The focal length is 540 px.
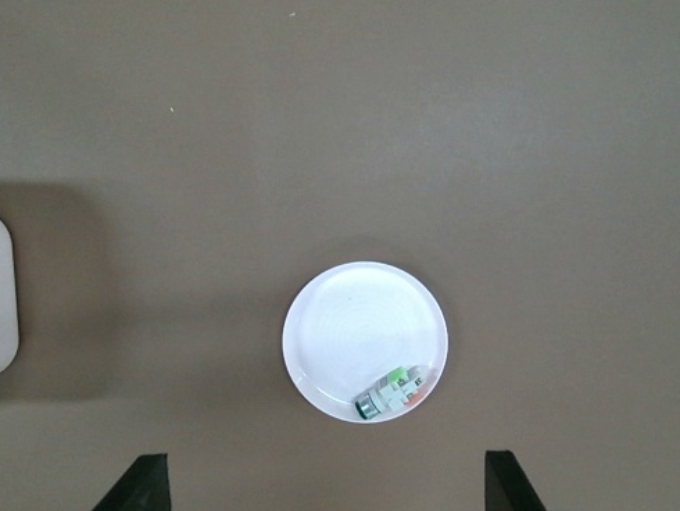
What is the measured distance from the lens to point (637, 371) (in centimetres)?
59.7

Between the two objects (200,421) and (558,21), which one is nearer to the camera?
(558,21)

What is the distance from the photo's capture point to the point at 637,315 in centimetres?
59.1

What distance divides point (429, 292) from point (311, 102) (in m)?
0.248

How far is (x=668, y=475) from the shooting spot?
605 millimetres

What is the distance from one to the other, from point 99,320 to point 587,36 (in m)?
0.631

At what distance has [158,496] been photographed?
0.471 feet

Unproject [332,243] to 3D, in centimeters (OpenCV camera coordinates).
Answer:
(-0.8, -1.3, 60.7)

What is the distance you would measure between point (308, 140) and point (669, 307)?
1.469ft

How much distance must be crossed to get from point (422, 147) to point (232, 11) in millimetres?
253

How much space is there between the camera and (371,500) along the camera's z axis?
2.070 feet

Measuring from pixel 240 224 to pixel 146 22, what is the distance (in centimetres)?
24.1

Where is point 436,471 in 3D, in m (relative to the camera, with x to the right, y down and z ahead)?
(0.114, 0.255, 0.623)

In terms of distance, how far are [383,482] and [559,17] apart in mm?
559

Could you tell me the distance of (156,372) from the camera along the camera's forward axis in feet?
2.077

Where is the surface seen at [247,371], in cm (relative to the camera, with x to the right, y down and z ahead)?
(-10.7, 13.5, 62.6)

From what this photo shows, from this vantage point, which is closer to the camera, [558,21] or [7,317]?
[558,21]

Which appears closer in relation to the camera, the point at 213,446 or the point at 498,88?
the point at 498,88

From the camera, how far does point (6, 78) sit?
0.613 m

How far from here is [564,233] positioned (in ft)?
1.931

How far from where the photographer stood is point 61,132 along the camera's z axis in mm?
614
